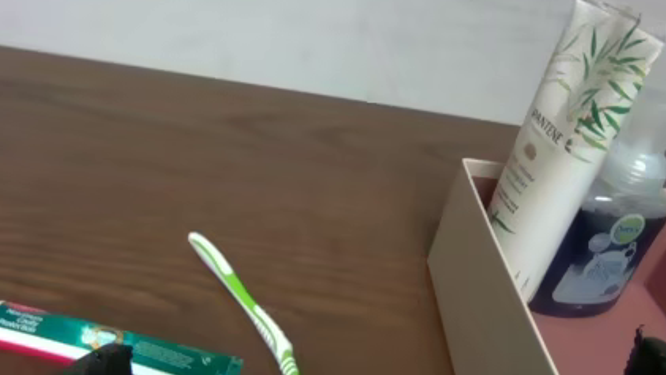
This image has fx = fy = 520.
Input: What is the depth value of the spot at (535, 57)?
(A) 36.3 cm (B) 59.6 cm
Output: (B)
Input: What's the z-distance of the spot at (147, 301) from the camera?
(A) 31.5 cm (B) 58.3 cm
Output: (A)
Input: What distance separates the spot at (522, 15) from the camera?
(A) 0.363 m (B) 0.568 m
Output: (B)
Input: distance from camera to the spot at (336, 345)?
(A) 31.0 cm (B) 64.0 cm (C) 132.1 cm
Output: (A)
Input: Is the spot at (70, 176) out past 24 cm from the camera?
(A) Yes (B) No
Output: (A)
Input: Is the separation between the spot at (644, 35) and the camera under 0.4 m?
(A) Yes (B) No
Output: (A)
